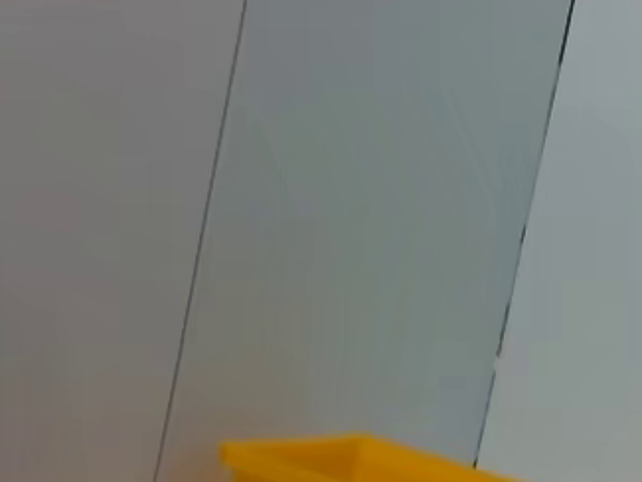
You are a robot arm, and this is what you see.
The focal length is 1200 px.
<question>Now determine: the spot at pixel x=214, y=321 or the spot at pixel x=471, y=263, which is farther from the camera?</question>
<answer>spot at pixel x=471, y=263</answer>
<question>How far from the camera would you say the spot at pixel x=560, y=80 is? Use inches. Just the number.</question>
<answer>39.1</answer>
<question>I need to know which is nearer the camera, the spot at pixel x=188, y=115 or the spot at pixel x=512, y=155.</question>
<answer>spot at pixel x=188, y=115</answer>
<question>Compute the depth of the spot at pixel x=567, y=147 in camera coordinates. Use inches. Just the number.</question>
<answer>38.7</answer>
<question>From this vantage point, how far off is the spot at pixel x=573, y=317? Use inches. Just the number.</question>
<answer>38.0</answer>
